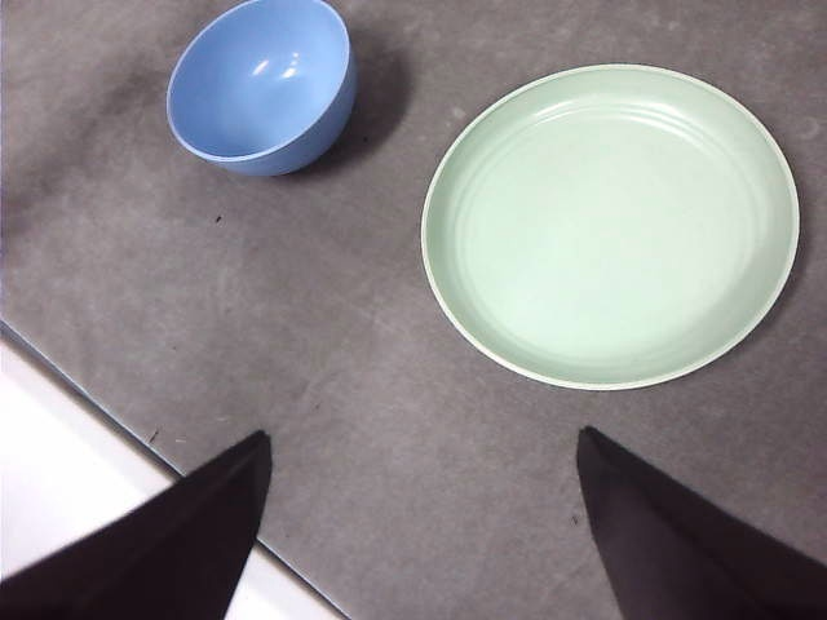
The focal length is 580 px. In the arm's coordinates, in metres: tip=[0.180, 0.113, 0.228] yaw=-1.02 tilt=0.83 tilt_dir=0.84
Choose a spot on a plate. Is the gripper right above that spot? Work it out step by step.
Plate: at (610, 218)
Going straight down, the gripper lands at: (542, 519)
Gap right in the image ≈ 0.054 m
Gap up in the image ≈ 0.169 m
Image right, in the arm's axes = (cos(yaw), sin(yaw)) = (cos(-1.02), sin(-1.02)) = (0.523, -0.852)
Image up, in the arm's axes = (-sin(yaw), cos(yaw)) = (0.852, 0.523)
Move = gap right × image right + gap up × image up = 0.054 × (0.523, -0.852) + 0.169 × (0.852, 0.523) = (0.172, 0.042) m
Goal = tip + move = (0.180, 0.113) + (0.172, 0.042) = (0.352, 0.155) m
Length of the move = √(0.172² + 0.042²) = 0.177 m
Lined up (within 0.02 m)? 0.177 ≥ 0.02, so no
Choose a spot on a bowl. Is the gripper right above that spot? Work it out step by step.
Bowl: at (262, 87)
Going straight down, the gripper lands at: (542, 519)
Gap right in the image ≈ -0.180 m
Gap up in the image ≈ 0.305 m
Image right, in the arm's axes = (cos(yaw), sin(yaw)) = (cos(-1.02), sin(-1.02)) = (0.523, -0.852)
Image up, in the arm's axes = (-sin(yaw), cos(yaw)) = (0.852, 0.523)
Move = gap right × image right + gap up × image up = -0.180 × (0.523, -0.852) + 0.305 × (0.852, 0.523) = (0.166, 0.313) m
Goal = tip + move = (0.180, 0.113) + (0.166, 0.313) = (0.346, 0.426) m
Length of the move = √(0.166² + 0.313²) = 0.354 m
Lined up (within 0.02 m)? 0.354 ≥ 0.02, so no
